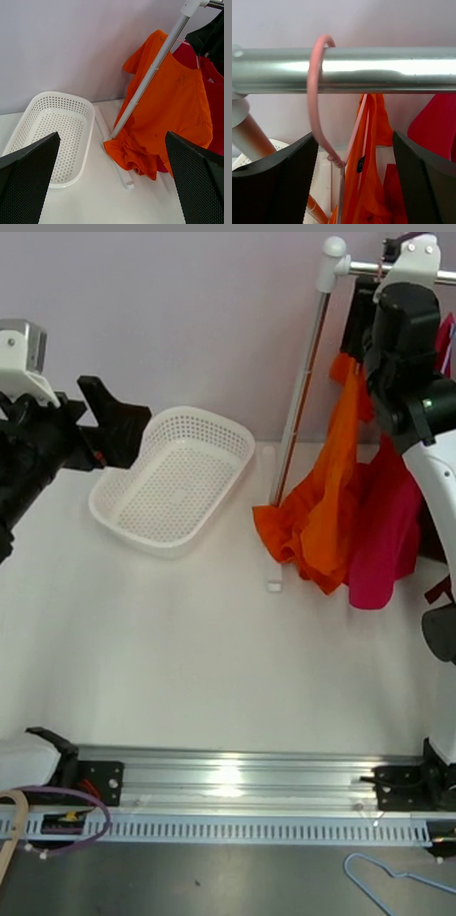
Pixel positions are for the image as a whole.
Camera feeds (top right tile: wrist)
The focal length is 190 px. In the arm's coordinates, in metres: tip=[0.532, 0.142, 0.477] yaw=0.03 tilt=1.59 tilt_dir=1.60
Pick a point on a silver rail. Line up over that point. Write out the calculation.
Silver rail: pixel (393, 68)
Going straight down, the gripper lands at: (371, 217)
Error right in the picture ~ 0.023 m
Error up in the picture ~ -0.025 m (measured parallel to the ground, though from here the point appears above the landing spot)
Picture right, in the arm's axes = (cos(yaw), sin(yaw)) = (cos(0.03), sin(0.03)) = (1.000, 0.030)
Picture up, in the arm's axes = (-sin(yaw), cos(yaw)) = (-0.030, 1.000)
Move = error right * picture right + error up * picture up = 0.023 * (1.000, 0.030) + (-0.025) * (-0.030, 1.000) = (0.024, -0.024) m
Target = tip + move = (0.532, 0.142) + (0.024, -0.024) = (0.556, 0.118) m
Distance to move = sqrt(0.024**2 + (-0.024)**2) = 0.034 m
Lined up before moving (within 0.02 m)? 0.034 >= 0.02, so no
